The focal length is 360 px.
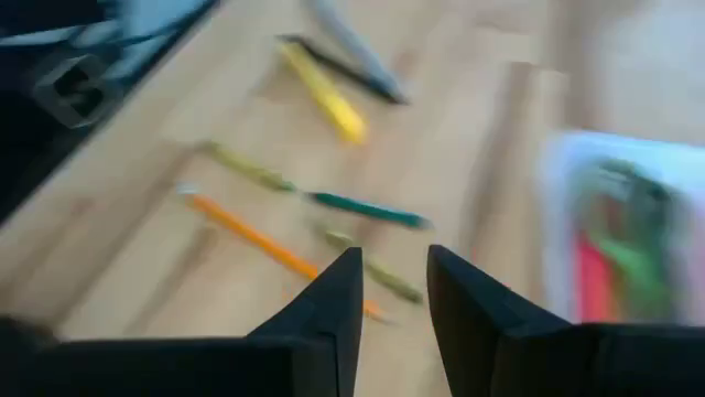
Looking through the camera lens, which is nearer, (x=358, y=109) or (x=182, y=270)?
(x=182, y=270)

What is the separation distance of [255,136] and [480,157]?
7.12 inches

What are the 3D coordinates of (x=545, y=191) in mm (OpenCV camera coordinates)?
(138, -8, 261)

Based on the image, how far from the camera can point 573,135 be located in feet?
0.933

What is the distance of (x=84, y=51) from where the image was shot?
279mm

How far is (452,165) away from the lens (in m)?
0.274

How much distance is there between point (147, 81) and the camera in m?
0.324

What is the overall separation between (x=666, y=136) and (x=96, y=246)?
0.440m

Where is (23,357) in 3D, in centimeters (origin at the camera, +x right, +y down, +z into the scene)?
(-18.6, 8.7, 19.7)

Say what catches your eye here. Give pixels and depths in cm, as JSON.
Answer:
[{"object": "orange pencil", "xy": [252, 236], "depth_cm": 24.7}, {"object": "green pen", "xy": [364, 207], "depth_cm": 25.5}, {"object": "grey pen", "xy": [355, 50], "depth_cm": 33.6}, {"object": "box", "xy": [622, 225], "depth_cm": 24.6}, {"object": "yellow marker", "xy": [325, 99], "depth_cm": 29.7}]

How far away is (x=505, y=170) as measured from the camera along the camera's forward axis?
0.888ft

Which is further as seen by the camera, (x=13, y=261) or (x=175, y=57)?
(x=175, y=57)

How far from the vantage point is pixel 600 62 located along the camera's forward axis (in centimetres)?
32.3

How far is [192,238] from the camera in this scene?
0.818 ft

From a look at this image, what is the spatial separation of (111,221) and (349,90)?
212 millimetres

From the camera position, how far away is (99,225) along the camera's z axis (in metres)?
0.256

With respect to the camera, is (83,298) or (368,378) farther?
(83,298)

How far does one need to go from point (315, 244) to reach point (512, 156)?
0.166 metres
